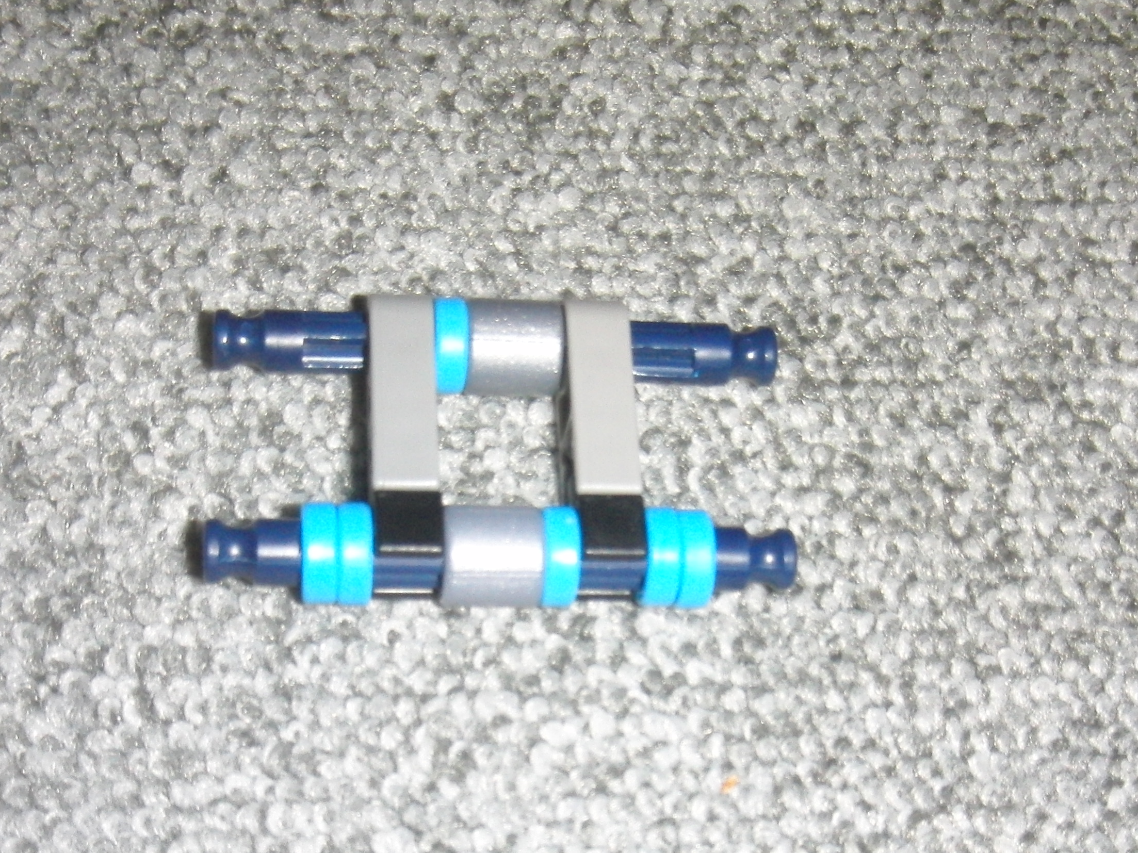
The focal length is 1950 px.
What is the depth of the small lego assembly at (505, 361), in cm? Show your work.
Opposite edges: (200, 530), (795, 541)
Actual size ≈ 5.6 cm
Size in the image = √((795 − 200)² + (541 − 530)²) = 595 px
Depth = focal length × actual size ÷ size in the image = 1950 × 5.6 ÷ 595 = 18.4 cm
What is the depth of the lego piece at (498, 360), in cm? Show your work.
Opposite edges: (201, 527), (795, 541)
Actual size ≈ 5.6 cm
Size in the image = √((795 − 201)² + (541 − 527)²) = 594 px
Depth = focal length × actual size ÷ size in the image = 1950 × 5.6 ÷ 594 = 18.4 cm
